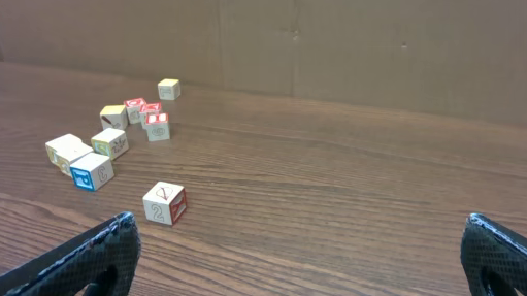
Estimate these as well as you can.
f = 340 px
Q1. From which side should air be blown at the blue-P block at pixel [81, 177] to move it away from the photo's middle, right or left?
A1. right

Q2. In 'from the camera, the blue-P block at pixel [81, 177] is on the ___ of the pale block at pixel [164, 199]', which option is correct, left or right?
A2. left

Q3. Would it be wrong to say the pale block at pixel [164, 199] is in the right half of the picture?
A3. yes

